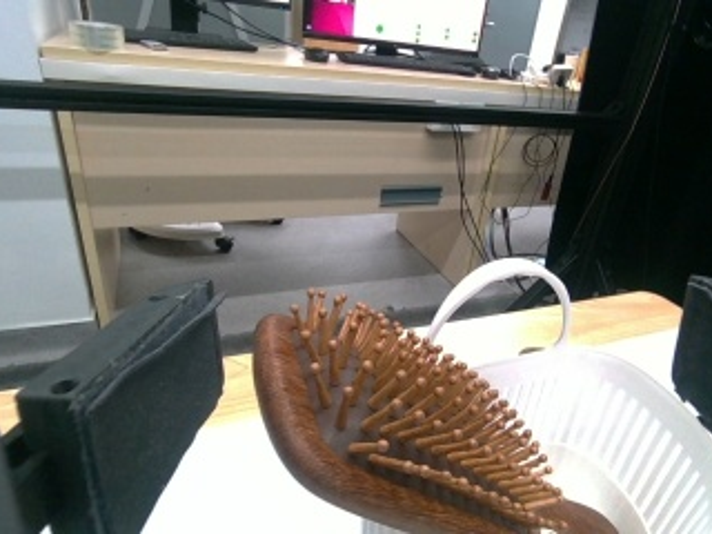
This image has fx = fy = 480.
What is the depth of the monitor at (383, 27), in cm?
162.6
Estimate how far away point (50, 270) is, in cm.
118.6
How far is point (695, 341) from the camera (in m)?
0.088
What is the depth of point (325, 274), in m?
1.775
